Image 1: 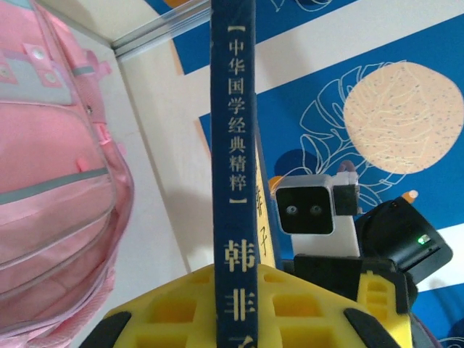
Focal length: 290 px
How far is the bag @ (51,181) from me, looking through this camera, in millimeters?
297 mm
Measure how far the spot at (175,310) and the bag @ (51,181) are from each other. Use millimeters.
286 mm
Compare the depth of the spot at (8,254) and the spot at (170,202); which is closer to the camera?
the spot at (8,254)
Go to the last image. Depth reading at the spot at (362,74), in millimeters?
627 mm
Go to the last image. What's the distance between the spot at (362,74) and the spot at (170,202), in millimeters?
547 mm
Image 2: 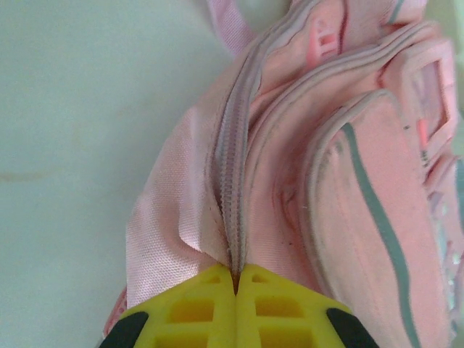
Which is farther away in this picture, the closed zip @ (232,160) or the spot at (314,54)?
the spot at (314,54)
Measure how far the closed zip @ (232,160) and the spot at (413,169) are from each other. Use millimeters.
169 mm
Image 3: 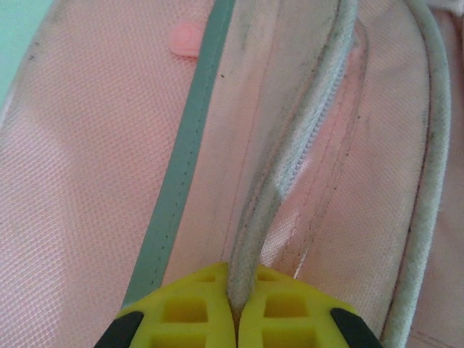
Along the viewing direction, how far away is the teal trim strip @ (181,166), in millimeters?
113 mm
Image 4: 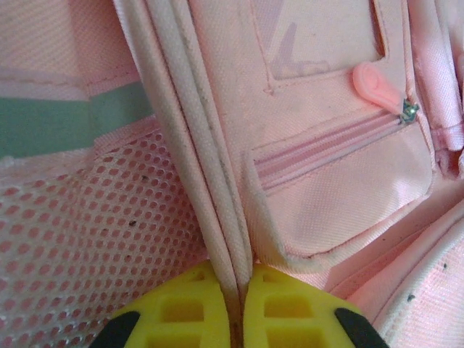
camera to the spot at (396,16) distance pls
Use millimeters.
123 mm
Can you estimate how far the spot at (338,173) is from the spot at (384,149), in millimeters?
29 mm
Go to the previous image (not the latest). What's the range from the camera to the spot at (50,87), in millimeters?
120 mm
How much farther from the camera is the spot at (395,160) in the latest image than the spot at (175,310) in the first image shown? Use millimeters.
45 mm
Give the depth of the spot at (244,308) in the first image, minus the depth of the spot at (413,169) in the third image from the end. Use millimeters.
-151 mm
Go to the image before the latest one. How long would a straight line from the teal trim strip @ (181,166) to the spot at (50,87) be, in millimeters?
67 mm
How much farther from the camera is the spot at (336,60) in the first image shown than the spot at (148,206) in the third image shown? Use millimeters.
523 mm
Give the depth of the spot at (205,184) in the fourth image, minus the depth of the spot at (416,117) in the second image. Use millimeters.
-153 mm
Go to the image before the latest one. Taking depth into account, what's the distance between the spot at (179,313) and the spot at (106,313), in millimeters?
52 mm
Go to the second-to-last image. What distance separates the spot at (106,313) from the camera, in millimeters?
105 mm
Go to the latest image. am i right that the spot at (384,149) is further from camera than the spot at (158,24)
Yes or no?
yes
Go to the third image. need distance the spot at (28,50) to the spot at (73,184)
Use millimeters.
64 mm
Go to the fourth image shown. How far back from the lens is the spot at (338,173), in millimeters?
101 mm
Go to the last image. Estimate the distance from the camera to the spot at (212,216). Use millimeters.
72 mm
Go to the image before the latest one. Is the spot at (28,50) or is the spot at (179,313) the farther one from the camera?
the spot at (28,50)
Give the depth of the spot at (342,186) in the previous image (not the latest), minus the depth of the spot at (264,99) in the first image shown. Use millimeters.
-573 mm
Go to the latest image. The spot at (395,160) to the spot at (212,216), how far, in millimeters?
87 mm
